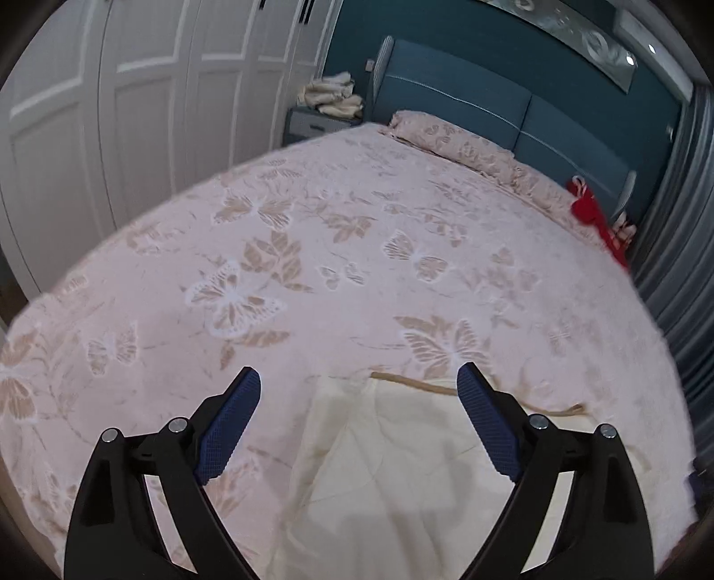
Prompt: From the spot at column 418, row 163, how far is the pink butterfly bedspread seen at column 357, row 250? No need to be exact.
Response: around 72 cm

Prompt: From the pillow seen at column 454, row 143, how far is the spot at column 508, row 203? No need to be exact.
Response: around 44 cm

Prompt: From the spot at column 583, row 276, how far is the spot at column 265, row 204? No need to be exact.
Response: around 98 cm

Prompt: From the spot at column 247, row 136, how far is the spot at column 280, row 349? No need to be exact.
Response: around 147 cm

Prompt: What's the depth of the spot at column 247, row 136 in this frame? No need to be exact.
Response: around 128 cm

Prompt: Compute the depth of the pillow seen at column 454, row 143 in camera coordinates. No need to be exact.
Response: around 116 cm

